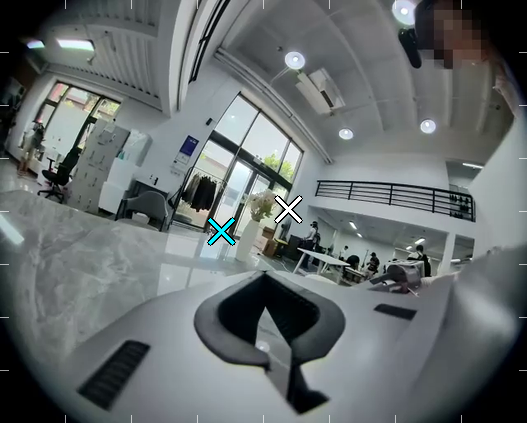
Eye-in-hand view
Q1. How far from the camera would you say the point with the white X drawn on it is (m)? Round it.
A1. 4.7 meters

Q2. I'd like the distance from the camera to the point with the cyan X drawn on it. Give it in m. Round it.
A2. 3.7 meters

